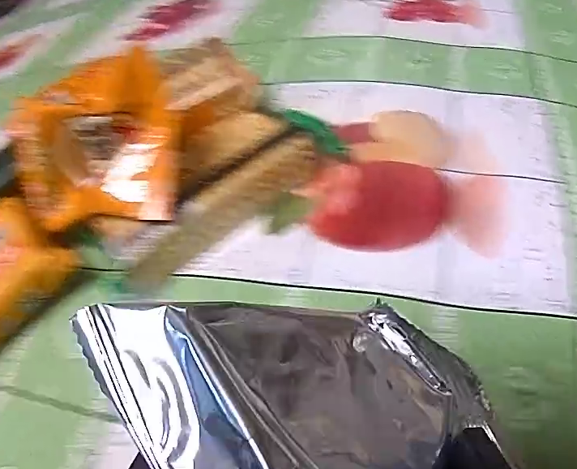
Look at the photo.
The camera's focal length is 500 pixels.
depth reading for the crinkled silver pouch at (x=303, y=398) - 91mm
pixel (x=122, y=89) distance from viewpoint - 165mm
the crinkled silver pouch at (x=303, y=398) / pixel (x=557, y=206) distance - 139mm
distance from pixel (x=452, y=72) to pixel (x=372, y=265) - 145mm
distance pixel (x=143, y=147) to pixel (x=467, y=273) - 119mm
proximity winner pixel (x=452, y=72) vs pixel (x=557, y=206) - pixel (x=557, y=206)
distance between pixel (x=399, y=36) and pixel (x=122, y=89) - 192mm
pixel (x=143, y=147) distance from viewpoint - 169mm
